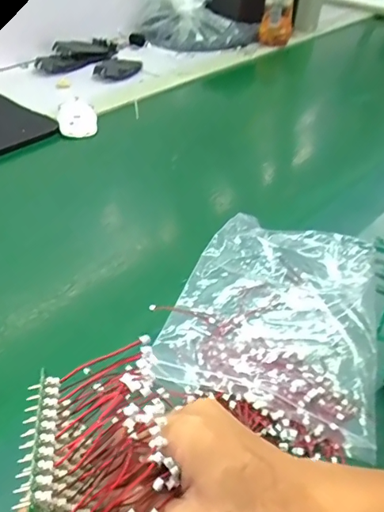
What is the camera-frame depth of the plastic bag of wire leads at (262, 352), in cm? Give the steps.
Opposite edges: (297, 232), (299, 455)
Actual size across the line of sight ~ 19.8 cm
Size in the image = sqrt((299 - 297)**2 + (455 - 232)**2) = 223 px
Focal length ~ 480 px
Distance from the camera = focal length * actual size / size in the image = 480 * 19.8 / 223 = 42.6 cm
